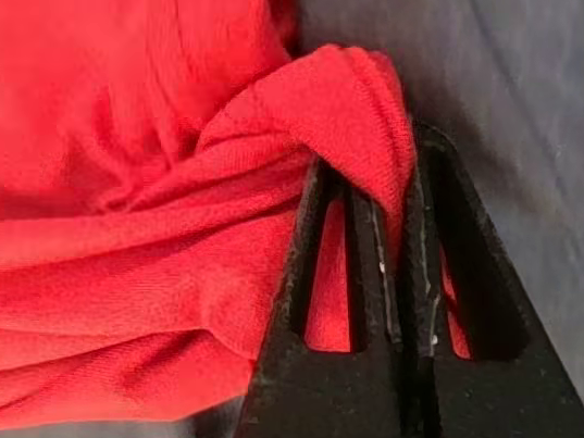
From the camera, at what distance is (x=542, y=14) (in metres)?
0.104

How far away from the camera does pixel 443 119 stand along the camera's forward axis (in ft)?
0.377

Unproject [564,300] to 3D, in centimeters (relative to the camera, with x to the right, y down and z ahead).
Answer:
(4.5, 1.3, 11.6)

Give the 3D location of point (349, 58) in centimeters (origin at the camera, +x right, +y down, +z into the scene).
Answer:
(0.9, -2.5, 10.8)

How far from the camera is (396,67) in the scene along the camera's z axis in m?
0.113

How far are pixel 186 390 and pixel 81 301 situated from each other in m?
0.028

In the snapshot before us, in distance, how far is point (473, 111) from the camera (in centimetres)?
11.3

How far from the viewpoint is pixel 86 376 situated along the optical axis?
0.158 m

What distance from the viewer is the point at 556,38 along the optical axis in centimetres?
10.4

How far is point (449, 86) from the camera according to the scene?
0.113 meters

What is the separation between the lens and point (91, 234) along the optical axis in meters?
0.140

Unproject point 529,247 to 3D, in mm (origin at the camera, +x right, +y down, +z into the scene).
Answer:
(39, 5, 117)

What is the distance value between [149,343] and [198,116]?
0.051 metres

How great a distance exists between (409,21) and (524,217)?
0.038 metres

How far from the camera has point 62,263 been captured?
0.150 m

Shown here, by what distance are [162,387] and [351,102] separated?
7.6 cm

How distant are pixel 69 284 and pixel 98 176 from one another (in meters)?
0.023
